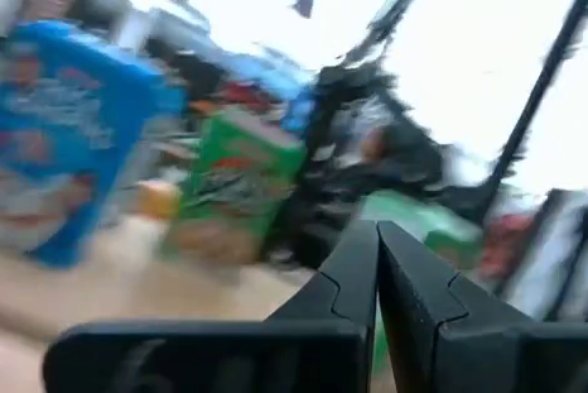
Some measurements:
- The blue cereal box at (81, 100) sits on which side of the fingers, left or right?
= left
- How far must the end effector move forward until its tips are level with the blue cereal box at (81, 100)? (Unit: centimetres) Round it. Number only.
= 13
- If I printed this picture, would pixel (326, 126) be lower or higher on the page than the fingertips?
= higher
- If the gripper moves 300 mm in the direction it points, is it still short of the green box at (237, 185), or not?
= no
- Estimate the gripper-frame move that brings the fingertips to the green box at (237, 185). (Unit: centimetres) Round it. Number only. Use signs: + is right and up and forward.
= (-9, -6, 19)
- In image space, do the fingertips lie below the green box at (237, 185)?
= yes
